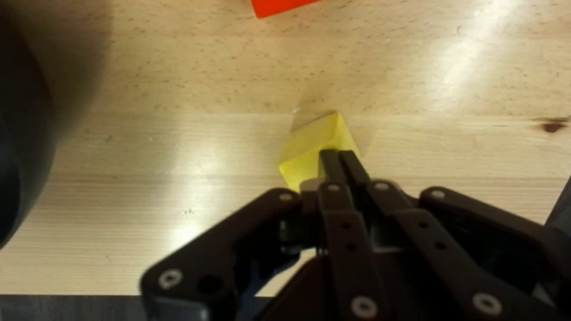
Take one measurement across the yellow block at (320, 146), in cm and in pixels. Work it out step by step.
Physical span ≈ 4.6 cm
Edge pixels: (279, 170), (349, 130)
Apparent span = √((349 - 279)² + (170 - 130)²) = 81 px
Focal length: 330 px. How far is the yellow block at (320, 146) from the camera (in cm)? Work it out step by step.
Distance from the camera = focal length · physical span / apparent span = 330 · 4.6 / 81 = 18.7 cm
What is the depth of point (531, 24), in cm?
16.9
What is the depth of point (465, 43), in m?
0.17
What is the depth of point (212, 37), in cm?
17.1
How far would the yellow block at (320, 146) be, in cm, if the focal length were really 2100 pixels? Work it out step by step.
Distance from the camera = focal length · physical span / apparent span = 2100 · 4.6 / 81 = 119.3 cm
